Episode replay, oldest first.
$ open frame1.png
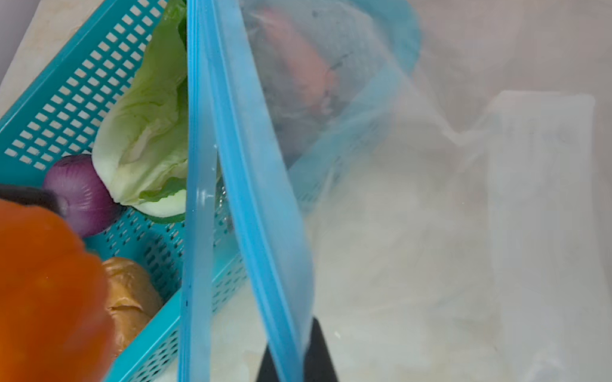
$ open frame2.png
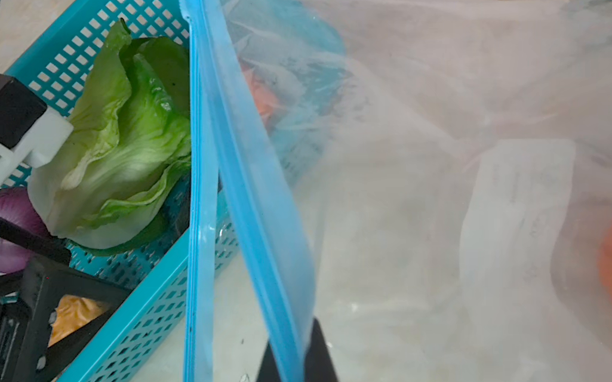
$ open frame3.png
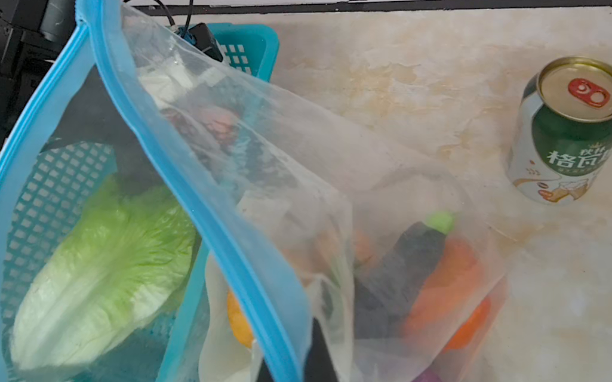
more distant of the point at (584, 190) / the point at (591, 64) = the point at (584, 190)
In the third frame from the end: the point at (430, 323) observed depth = 269 millimetres
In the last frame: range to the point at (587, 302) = 326 millimetres
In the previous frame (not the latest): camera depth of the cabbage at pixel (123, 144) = 272 millimetres
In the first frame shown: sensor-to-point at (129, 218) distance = 392 millimetres
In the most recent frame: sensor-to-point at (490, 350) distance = 329 millimetres
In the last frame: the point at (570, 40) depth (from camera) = 418 millimetres
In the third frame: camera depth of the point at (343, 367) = 143 millimetres
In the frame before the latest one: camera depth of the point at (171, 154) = 275 millimetres
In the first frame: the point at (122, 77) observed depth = 370 millimetres
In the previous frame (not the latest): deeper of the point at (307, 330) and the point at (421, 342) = the point at (421, 342)
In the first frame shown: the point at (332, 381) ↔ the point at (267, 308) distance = 17 millimetres
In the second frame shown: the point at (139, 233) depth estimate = 310 millimetres
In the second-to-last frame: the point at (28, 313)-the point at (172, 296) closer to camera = the point at (28, 313)
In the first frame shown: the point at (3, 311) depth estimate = 92 millimetres
